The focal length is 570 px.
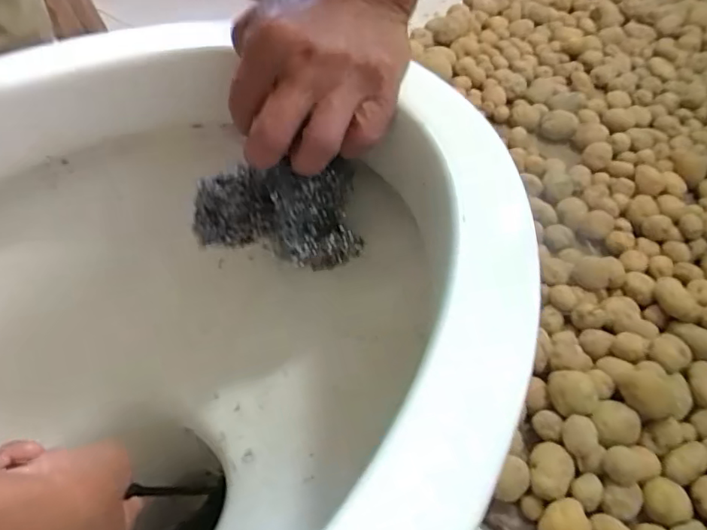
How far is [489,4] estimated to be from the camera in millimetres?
1119

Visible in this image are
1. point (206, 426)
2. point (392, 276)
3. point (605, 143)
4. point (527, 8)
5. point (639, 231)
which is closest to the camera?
point (392, 276)

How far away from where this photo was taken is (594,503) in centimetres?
50.1

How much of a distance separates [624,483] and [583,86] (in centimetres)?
65.4

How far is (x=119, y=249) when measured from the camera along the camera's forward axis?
14.85 inches

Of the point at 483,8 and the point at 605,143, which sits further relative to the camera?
the point at 483,8

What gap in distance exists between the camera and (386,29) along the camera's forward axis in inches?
11.66

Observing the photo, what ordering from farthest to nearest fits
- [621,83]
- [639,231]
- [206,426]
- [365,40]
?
[621,83] → [639,231] → [206,426] → [365,40]

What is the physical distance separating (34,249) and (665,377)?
550 mm

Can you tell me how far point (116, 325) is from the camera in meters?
0.37

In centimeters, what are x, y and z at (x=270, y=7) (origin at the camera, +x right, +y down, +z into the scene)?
(-3.9, -12.2, 27.1)

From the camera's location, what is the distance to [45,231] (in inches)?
14.40

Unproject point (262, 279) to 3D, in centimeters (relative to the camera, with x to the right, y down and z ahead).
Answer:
(-5.7, 0.9, 36.4)

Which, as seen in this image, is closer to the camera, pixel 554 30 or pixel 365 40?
pixel 365 40

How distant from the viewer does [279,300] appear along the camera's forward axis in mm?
356

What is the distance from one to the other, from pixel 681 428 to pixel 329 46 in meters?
0.50

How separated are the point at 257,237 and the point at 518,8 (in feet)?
3.23

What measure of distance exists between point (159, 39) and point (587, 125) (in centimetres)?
72.9

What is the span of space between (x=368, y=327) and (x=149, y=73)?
204 mm

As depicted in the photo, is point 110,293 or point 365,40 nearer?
point 365,40

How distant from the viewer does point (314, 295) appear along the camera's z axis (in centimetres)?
34.5

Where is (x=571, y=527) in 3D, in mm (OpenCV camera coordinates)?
(185, 223, 478)

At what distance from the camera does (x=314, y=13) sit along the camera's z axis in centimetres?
28.0
